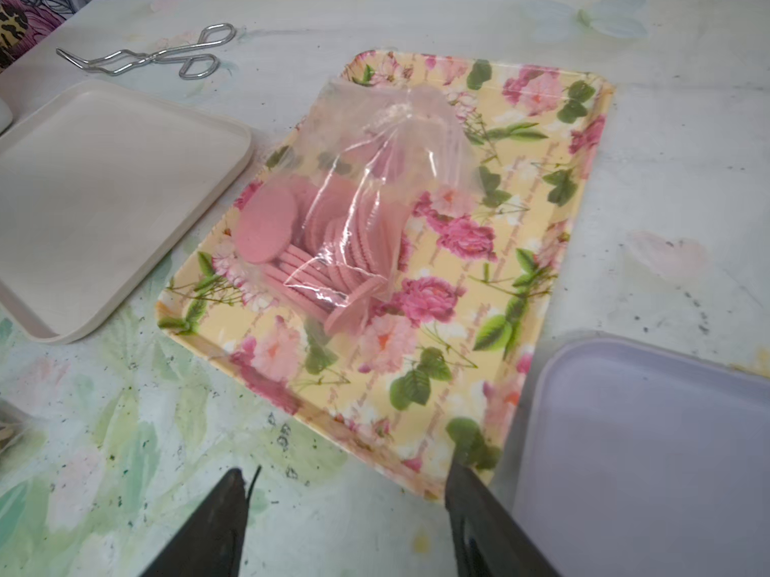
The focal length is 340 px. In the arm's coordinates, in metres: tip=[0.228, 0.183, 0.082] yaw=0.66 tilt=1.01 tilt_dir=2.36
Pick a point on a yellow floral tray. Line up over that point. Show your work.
Yellow floral tray: pixel (413, 398)
Spot straight below the gripper: (382, 492)
Offset right in the image: about 0.018 m
Offset up in the image: about 0.039 m
Image right, in the arm's axes = (cos(yaw), sin(yaw)) = (cos(0.66), sin(0.66)) = (0.790, 0.613)
Image up, in the arm's axes = (-sin(yaw), cos(yaw)) = (-0.613, 0.790)
Move = offset right * image right + offset up * image up = 0.018 * (0.790, 0.613) + 0.039 * (-0.613, 0.790) = (-0.010, 0.042) m
New position = tip + move = (0.228, 0.183) + (-0.010, 0.042) = (0.218, 0.225) m
Distance to move = sqrt((-0.010)^2 + 0.042^2) = 0.043 m
Lined up before moving (within 0.02 m)? 0.043 >= 0.02, so no
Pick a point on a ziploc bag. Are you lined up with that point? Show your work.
Ziploc bag: pixel (308, 236)
Spot straight below the gripper: (382, 492)
Offset right in the image: about -0.031 m
Offset up in the image: about 0.112 m
Image right, in the arm's axes = (cos(yaw), sin(yaw)) = (cos(0.66), sin(0.66)) = (0.790, 0.613)
Image up, in the arm's axes = (-sin(yaw), cos(yaw)) = (-0.613, 0.790)
Move = offset right * image right + offset up * image up = -0.031 * (0.790, 0.613) + 0.112 * (-0.613, 0.790) = (-0.093, 0.069) m
New position = tip + move = (0.228, 0.183) + (-0.093, 0.069) = (0.135, 0.252) m
Distance to move = sqrt((-0.093)^2 + 0.069^2) = 0.116 m
Lined up (within 0.02 m)? 0.116 >= 0.02, so no
